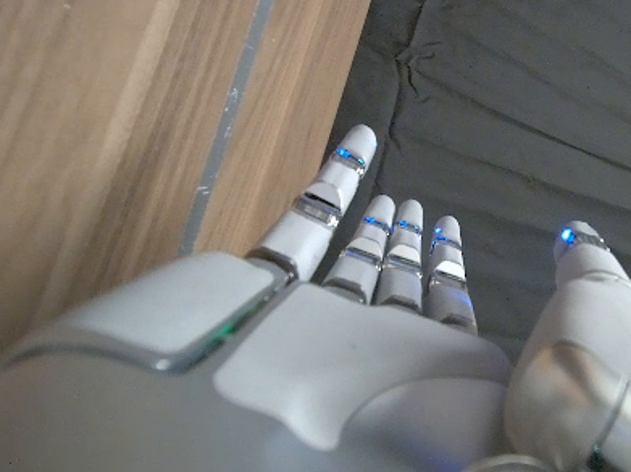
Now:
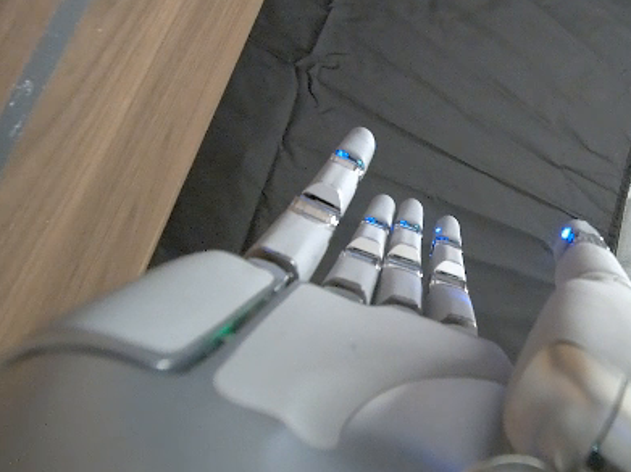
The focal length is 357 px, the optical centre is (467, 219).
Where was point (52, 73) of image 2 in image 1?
[247, 81]
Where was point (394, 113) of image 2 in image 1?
[487, 95]
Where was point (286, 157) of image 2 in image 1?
[393, 147]
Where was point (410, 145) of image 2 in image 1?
[504, 126]
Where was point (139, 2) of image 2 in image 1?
[296, 12]
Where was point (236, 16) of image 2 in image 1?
[353, 18]
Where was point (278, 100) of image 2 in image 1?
[384, 95]
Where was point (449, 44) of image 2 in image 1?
[538, 18]
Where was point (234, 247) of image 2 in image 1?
hidden
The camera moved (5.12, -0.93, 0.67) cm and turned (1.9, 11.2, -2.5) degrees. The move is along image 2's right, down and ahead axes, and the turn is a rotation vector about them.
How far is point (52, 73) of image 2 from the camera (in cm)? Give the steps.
Same point in image 1: (247, 81)
Lens distortion: small, but non-square pixels can throw off triangulation
Estimated depth ≈ 21.6 cm
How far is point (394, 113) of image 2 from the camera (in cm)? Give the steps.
Same point in image 1: (487, 95)
Lens distortion: small, but non-square pixels can throw off triangulation
Estimated depth ≈ 68.1 cm
